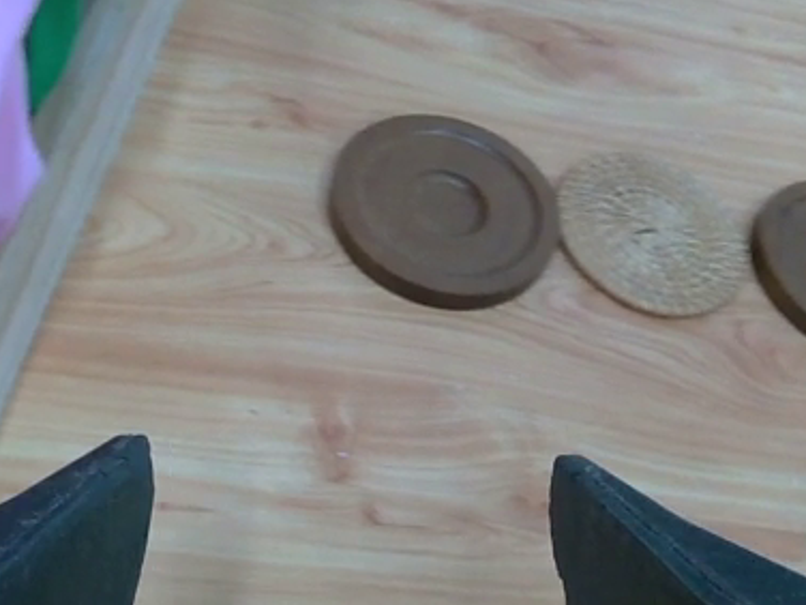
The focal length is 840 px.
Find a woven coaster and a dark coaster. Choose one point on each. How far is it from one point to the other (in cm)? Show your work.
Woven coaster: pixel (648, 232), depth ≈ 40.7 cm
Dark coaster: pixel (442, 211), depth ≈ 39.1 cm
Difference in the image plane ≈ 10.2 cm
Depth difference = 40.7 - 39.1 = 1.6 cm
Total distance = √(difference in the image plane² + depth difference²) = √(10.2² + 1.6²) = 10.3 cm
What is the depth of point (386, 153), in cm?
39.8
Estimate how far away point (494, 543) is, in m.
0.32
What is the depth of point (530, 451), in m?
0.34
